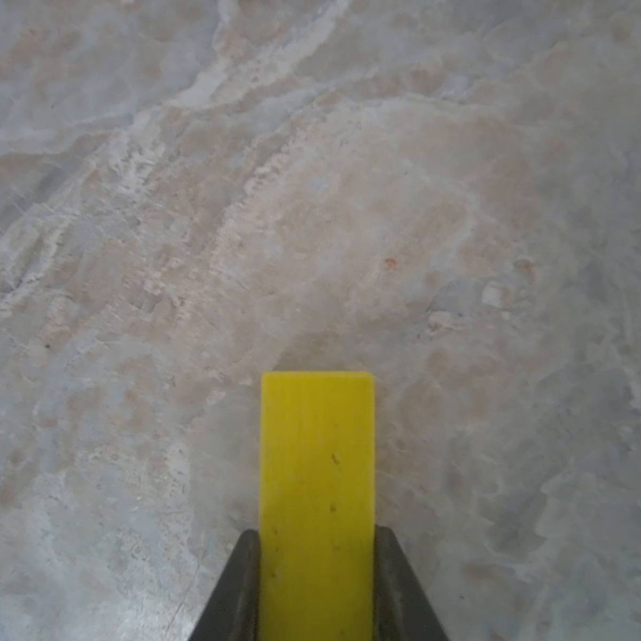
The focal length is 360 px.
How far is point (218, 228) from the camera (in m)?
0.114
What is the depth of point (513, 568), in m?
0.101
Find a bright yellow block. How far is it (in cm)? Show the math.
Location: (316, 519)
Opposite edges: (259, 506), (374, 506)
Span in pixels = 374 - 259 = 115 px
Physical span: about 2.7 cm
Depth = focal length * physical span / span in pixels = 360 * 2.7 / 115 = 8.5 cm
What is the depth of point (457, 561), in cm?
10.2
